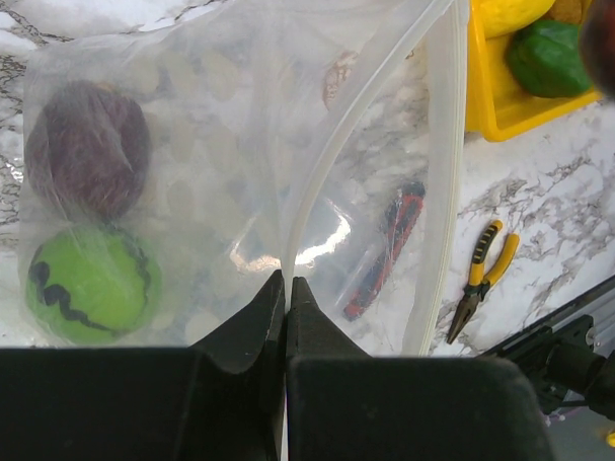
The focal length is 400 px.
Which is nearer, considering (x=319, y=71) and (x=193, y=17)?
(x=193, y=17)

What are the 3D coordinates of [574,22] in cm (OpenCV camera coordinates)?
(29.9, -23.2, 44.4)

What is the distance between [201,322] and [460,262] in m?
0.314

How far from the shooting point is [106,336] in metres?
0.301

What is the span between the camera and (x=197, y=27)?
0.312 metres

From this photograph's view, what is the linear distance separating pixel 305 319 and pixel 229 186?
255mm

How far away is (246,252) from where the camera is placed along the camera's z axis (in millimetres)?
348

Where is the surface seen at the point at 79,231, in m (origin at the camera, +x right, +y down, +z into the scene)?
(-0.169, 0.001, 0.291)

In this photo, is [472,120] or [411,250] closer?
[472,120]

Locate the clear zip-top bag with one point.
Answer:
[212,140]

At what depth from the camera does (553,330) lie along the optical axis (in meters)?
0.591

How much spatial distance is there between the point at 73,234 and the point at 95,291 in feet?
0.148

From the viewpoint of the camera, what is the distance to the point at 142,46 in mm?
296

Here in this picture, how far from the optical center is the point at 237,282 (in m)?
0.347

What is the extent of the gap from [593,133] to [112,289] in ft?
2.123

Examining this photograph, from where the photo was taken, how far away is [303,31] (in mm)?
353

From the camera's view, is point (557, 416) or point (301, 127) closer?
point (301, 127)

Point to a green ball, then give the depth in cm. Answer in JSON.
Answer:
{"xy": [92, 282], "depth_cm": 29.3}

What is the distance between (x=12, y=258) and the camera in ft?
0.906
